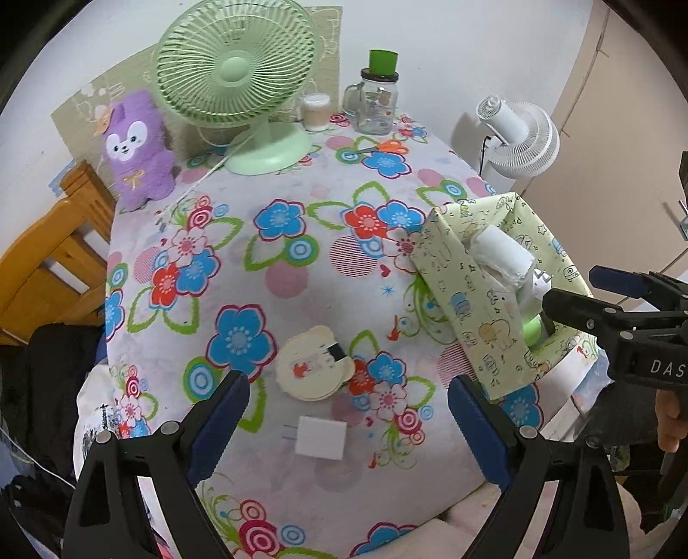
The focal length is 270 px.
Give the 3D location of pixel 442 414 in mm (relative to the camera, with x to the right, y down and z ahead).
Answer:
(104, 124, 255)

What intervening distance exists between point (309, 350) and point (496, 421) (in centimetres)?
21.9

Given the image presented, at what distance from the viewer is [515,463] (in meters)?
0.057

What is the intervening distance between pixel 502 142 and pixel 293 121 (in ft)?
2.006

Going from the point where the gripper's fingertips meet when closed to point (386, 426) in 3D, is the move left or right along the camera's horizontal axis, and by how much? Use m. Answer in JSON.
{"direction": "right", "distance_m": 0.042}

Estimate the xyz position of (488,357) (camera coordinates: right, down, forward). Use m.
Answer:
(0.142, 0.057, 0.234)

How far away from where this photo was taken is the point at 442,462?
0.232 m

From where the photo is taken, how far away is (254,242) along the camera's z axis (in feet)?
1.113

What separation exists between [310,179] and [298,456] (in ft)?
1.288

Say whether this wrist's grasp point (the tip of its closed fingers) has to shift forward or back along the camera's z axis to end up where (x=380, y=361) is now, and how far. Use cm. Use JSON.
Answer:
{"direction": "forward", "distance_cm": 14.9}

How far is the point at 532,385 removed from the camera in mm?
268

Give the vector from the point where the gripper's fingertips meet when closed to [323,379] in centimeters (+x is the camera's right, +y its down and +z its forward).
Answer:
(-2.3, 4.6, 13.0)

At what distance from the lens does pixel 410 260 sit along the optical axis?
336mm

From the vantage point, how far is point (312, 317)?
298 mm

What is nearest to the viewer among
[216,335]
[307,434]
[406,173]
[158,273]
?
[307,434]

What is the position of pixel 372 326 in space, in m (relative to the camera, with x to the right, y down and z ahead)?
(0.029, 0.030, 0.296)

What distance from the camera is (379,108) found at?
0.406m

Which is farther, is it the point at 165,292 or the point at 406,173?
the point at 406,173

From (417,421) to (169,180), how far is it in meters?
0.549

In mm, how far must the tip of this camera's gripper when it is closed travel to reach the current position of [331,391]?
139

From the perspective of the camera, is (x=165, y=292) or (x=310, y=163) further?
(x=310, y=163)

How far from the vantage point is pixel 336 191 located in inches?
15.18

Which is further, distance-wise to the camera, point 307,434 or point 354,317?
point 354,317

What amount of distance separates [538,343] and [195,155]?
701 millimetres

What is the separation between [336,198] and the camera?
0.378 metres

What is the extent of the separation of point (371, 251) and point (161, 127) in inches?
17.06

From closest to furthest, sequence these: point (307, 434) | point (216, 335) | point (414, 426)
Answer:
point (307, 434) < point (414, 426) < point (216, 335)
